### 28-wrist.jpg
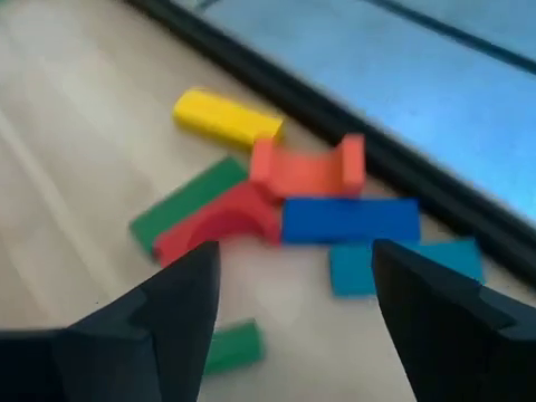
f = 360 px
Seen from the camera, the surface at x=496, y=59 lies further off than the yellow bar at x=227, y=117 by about 116.1 centimeters.
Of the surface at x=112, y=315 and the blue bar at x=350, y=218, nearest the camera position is the surface at x=112, y=315.
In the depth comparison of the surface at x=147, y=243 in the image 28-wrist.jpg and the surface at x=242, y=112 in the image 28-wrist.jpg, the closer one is the surface at x=147, y=243 in the image 28-wrist.jpg.
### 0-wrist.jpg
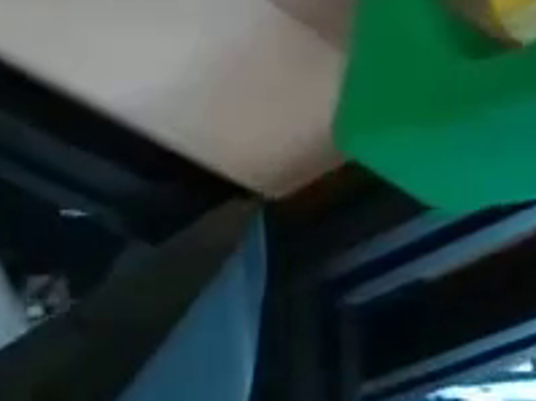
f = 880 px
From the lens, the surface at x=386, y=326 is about 18.6 centimeters away.
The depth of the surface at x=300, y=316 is 17.4 centimeters.
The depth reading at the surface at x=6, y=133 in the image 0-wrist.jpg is 16.5 centimeters.
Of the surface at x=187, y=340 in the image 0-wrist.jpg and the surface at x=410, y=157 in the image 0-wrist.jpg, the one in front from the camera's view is the surface at x=187, y=340 in the image 0-wrist.jpg.
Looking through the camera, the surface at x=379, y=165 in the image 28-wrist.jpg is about 21.6 centimeters away.
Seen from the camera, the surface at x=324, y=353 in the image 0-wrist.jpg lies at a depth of 17.3 centimeters.
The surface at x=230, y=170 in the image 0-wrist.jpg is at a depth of 19.5 centimeters.
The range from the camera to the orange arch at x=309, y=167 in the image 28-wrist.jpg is 21.5 centimeters.
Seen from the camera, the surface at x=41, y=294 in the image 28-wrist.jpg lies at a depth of 21.0 centimeters.
